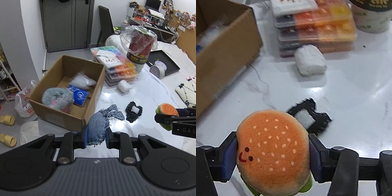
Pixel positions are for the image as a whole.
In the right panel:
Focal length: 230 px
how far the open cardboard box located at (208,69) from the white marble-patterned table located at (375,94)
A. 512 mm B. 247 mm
B. 247 mm

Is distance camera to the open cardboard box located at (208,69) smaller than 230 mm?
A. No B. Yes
A. No

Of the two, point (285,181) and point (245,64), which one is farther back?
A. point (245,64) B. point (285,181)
A. point (245,64)

